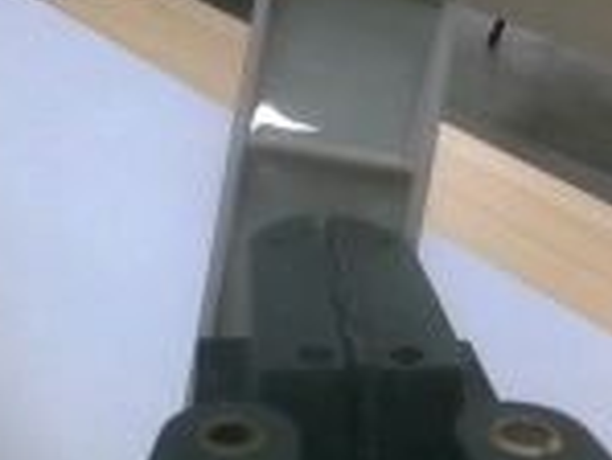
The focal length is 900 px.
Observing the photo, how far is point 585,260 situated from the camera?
38.0 cm

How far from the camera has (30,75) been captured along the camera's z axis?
39.9 cm

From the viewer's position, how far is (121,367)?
0.275 m

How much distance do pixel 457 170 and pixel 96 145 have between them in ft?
0.544

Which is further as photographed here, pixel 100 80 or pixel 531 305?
pixel 100 80

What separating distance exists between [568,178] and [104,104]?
1303 millimetres

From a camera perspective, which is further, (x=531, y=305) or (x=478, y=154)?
(x=478, y=154)

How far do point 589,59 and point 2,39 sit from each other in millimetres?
1678

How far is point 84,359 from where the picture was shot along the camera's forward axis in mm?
275

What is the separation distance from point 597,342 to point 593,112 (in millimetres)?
1545

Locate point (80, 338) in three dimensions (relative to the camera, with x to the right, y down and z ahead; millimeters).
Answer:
(-73, 35, 282)

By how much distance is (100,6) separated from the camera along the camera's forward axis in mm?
507

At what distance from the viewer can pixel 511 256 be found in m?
0.377

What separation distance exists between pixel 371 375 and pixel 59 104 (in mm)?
332

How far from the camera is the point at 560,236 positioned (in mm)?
391

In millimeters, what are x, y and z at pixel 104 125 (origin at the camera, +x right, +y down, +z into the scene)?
(-86, -45, 375)

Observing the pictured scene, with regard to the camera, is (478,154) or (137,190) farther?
(478,154)

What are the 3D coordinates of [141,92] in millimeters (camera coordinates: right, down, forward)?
(-75, -62, 400)

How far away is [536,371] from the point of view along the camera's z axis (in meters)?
0.295

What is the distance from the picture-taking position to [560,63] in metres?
1.902

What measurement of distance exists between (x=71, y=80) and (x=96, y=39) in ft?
0.133
